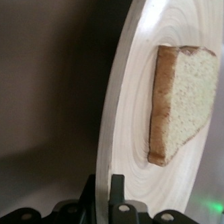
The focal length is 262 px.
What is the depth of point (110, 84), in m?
0.127
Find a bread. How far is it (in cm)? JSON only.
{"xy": [183, 101], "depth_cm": 25.6}
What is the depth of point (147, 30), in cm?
19.9
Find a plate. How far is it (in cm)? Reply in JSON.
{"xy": [173, 17], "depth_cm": 23.4}
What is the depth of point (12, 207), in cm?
15.8
